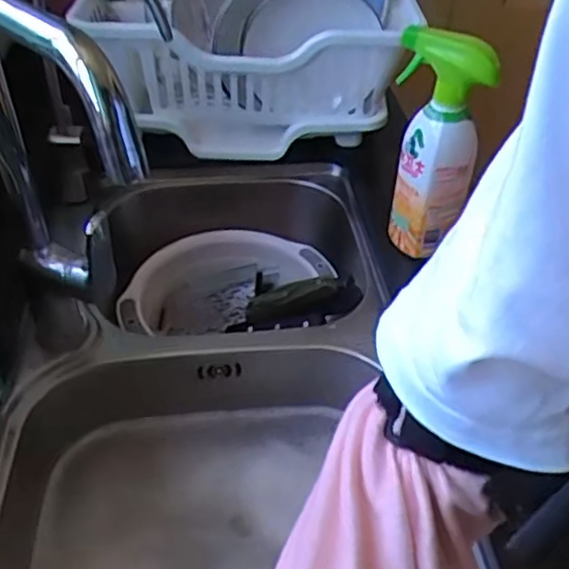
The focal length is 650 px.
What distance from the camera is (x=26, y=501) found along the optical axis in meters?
0.570

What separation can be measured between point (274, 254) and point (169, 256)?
140mm

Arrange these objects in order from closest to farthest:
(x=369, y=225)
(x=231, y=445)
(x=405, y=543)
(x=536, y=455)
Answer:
(x=536, y=455), (x=405, y=543), (x=231, y=445), (x=369, y=225)

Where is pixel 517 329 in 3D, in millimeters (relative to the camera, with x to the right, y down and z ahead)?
(71, 14, 197)

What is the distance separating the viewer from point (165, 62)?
849mm

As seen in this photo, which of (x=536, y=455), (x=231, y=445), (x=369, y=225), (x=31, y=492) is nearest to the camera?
(x=536, y=455)

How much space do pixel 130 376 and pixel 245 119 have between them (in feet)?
1.222

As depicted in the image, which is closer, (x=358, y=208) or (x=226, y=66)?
(x=226, y=66)

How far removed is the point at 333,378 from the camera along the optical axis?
659 millimetres

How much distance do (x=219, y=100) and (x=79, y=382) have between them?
404mm

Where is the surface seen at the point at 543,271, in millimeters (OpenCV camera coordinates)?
(77, -4, 195)

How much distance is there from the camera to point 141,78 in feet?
2.579

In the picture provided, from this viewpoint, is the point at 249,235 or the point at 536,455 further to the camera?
the point at 249,235

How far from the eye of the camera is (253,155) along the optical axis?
0.850 m

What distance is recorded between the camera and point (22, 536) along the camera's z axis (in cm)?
56.0

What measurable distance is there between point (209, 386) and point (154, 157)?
0.326m

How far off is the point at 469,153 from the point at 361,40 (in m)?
0.212

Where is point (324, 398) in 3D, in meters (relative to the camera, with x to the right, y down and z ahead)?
(0.041, 0.119, 0.677)

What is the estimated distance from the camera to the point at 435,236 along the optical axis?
687mm

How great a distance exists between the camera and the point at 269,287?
790 mm

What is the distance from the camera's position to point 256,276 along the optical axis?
2.598 feet

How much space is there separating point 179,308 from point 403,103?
373 mm

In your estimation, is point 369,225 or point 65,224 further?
point 369,225
